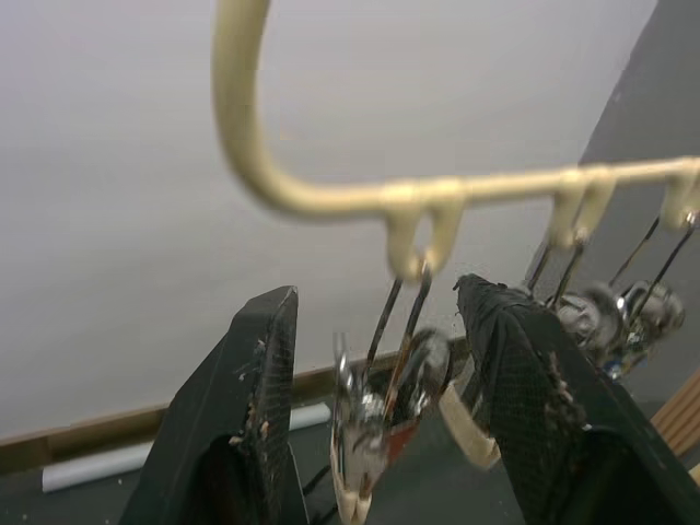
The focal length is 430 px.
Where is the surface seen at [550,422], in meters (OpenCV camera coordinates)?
(0.031, 0.025, 0.064)

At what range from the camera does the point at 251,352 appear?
7.1 cm

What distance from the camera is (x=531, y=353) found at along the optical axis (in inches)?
2.77

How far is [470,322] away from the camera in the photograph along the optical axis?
9.6 centimetres

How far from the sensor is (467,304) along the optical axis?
9.9cm

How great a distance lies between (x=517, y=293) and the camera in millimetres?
91

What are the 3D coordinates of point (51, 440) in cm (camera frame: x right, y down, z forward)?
(-57.6, 36.4, 83.0)

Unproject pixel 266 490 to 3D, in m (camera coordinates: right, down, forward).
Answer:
(-0.013, 0.037, 0.066)

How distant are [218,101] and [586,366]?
0.265 ft

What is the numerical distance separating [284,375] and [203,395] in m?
0.021

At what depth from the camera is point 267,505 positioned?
0.067 metres

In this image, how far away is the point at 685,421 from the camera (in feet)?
1.713

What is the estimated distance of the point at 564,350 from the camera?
0.229 ft

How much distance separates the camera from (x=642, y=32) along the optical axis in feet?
2.677
